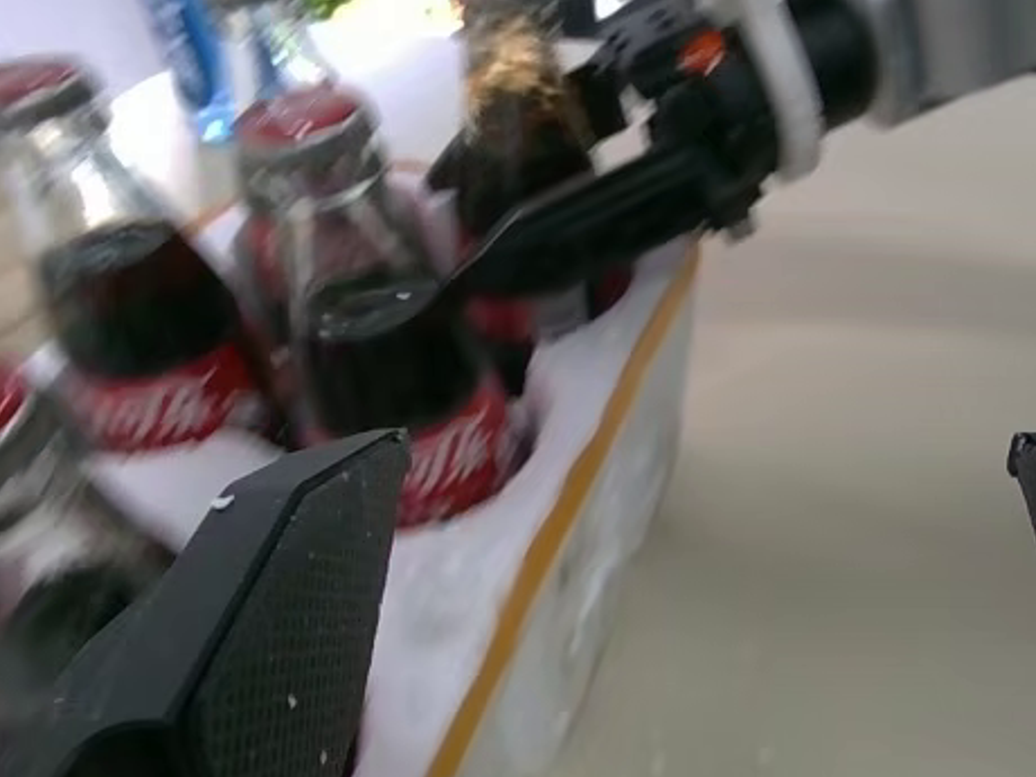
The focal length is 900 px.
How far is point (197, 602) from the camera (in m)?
0.064
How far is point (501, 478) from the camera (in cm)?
22.0
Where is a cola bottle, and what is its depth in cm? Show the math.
Position in the image: (163, 363)
Edge pixels: (43, 57), (190, 442)
Span in pixels = √((190 − 43)² + (442 − 57)²) = 412 px
Physical span ≈ 9.6 cm
Depth = focal length × physical span ÷ span in pixels = 900 × 9.6 ÷ 412 = 21.0 cm
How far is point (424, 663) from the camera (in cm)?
18.1
